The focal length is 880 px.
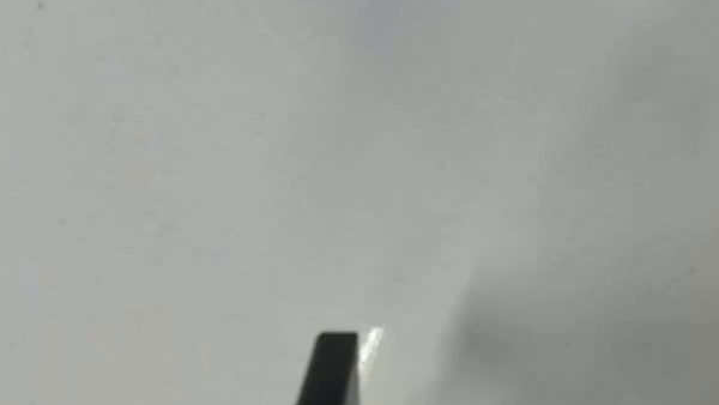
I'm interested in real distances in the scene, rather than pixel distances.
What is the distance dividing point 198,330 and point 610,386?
90 mm

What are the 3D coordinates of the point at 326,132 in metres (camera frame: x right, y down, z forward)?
(-0.006, -0.014, 0.181)

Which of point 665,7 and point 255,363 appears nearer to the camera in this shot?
point 665,7

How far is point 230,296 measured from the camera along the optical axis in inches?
7.48

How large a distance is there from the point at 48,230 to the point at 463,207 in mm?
88

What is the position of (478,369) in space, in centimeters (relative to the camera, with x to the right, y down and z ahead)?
(2.6, 3.6, 18.6)

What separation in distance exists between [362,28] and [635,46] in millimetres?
53

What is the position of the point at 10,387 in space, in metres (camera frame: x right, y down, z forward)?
(-0.078, 0.042, 0.200)

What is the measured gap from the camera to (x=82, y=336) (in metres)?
0.196

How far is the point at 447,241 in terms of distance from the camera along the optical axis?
0.182m

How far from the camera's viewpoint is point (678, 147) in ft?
0.567

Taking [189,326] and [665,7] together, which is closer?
[665,7]

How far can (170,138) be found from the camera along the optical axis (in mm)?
185

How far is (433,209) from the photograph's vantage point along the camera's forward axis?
0.594ft

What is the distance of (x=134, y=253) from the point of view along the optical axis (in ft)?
0.626

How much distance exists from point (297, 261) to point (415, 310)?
2.7 cm

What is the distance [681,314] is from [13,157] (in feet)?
0.469

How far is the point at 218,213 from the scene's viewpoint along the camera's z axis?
7.36 inches

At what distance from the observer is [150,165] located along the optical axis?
0.187 metres

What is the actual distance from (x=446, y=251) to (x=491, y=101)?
0.032 metres
